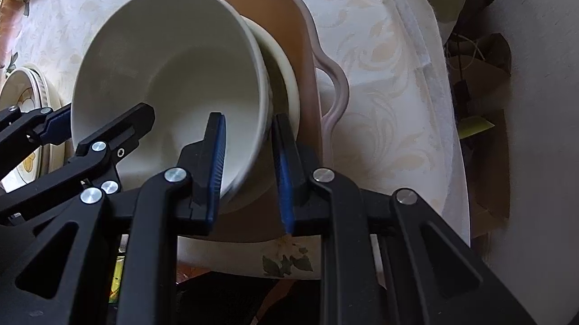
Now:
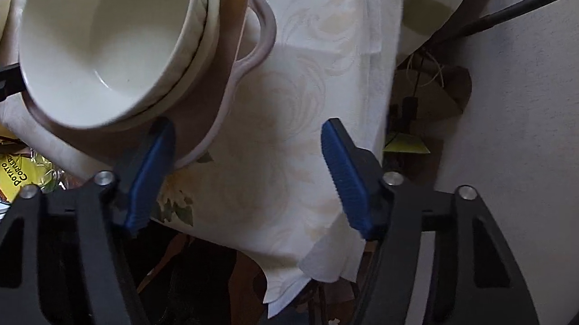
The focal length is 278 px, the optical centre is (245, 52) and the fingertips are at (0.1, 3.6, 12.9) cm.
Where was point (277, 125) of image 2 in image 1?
[363, 158]
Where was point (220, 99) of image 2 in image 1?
[320, 153]
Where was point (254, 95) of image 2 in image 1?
[336, 139]
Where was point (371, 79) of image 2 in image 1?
[430, 88]
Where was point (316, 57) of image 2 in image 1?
[377, 86]
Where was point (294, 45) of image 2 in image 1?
[356, 83]
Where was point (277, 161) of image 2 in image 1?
[372, 187]
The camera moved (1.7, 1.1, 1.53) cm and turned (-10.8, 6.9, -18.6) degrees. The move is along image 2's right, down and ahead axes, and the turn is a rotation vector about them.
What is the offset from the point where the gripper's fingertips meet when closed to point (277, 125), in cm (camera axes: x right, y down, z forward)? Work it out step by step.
Match in image 1: (363, 158)
Lens distortion: too large to triangulate
Depth by eye ≈ 16.1 cm
Right of the camera ≈ 1.9 cm
Down from the camera ≈ 4.4 cm
From the fingertips = (right, down, depth) - fingertips = (1.9, 4.4, 16.1) - (0.1, 3.6, 12.9) = (1.8, 0.8, 3.2) cm
Would the fingertips close on that exact spot? no
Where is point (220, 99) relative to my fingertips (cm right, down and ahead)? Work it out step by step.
Match in image 1: (320, 153)
Lens distortion: small
With the camera's turn undone = (320, 153) rotated by (10.8, -6.9, 18.6) degrees = (257, 108)
Shift in x = 257 - 220 = 37 px
Pixels from centre = 257 - 245 = 12 px
Depth = (focal length * move right - pixels from centre * move ahead) / shift = (278 * 1.7 - 12 * 1.53) / 37 = (472.6 - 18.36) / 37 = 454.24 / 37 = 12.3 cm
Right of the camera = (x - centre x) * depth / focal length = (220 - 245) * 12.3 / 278 = -1.1 cm
Down from the camera = (y - centre y) * depth / focal length = (99 - 52) * 12.3 / 278 = 2.1 cm
From the fingertips = (right, down, depth) - fingertips = (-1.1, 2.1, 12.3) - (0.1, 3.6, 12.9) = (-1.2, -1.5, -0.6) cm
Would the fingertips close on that exact spot? maybe
